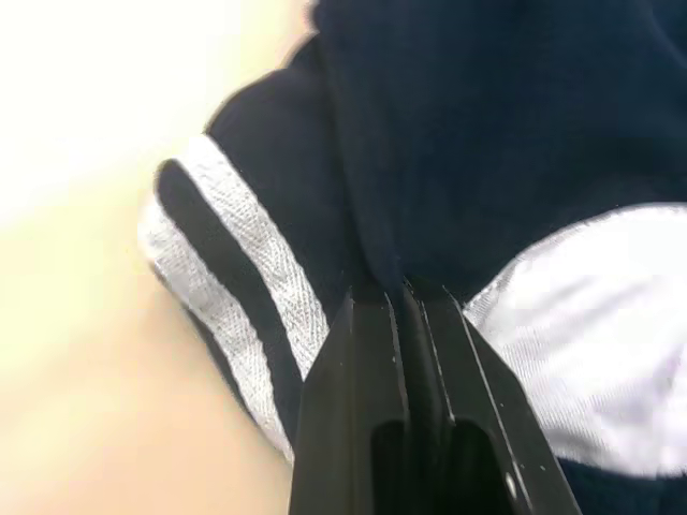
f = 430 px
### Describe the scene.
A black gripper is over a piece of dark navy fabric that looks like clothing, lying on a pale, brightly lit surface. Bands of trim run along one edge of the fabric, and a rounded white patch shows on the right.

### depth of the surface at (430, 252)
0.100 meters.

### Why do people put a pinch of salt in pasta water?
It seasons the pasta as it cooks, giving it more flavor.

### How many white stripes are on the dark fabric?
Two stripes

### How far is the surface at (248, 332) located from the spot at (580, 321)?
0.077 meters.

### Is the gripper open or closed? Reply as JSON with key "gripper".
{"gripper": "closed"}

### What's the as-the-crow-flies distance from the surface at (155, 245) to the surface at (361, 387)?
0.067 meters.

